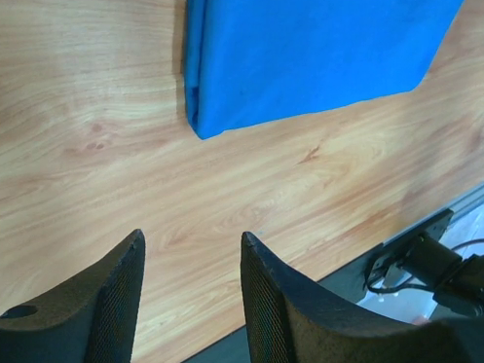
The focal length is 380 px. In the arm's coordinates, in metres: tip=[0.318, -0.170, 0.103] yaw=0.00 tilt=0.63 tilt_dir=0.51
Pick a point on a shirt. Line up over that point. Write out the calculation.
Shirt: at (295, 47)
Where the gripper would land: (105, 151)
Offset right in the image ≈ 0.121 m
Offset up in the image ≈ 0.047 m
Image right, in the arm's axes = (cos(yaw), sin(yaw)) = (cos(0.00), sin(0.00)) = (1.000, 0.000)
Image up, in the arm's axes = (-sin(yaw), cos(yaw)) = (0.000, 1.000)
Move = offset right × image right + offset up × image up = 0.121 × (1.000, 0.000) + 0.047 × (0.000, 1.000) = (0.121, 0.047) m
New position = tip + move = (0.318, -0.170) + (0.121, 0.047) = (0.439, -0.123) m
Distance to move = √(0.121² + 0.047²) = 0.130 m
Already lined up (within 0.02 m)? 0.130 ≥ 0.02, so no
